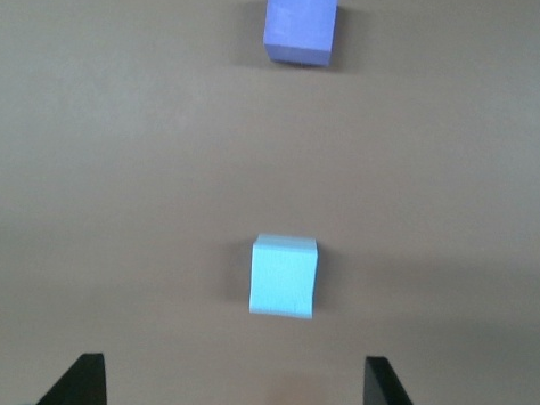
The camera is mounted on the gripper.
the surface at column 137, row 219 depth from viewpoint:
470 mm.
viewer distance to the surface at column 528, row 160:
434 mm.
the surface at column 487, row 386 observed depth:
459 mm.
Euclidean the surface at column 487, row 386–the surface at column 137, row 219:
409 mm.
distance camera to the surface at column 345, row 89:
441 mm.
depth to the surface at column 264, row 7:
439 mm.
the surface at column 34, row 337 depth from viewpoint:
493 mm.
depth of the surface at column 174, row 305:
476 mm.
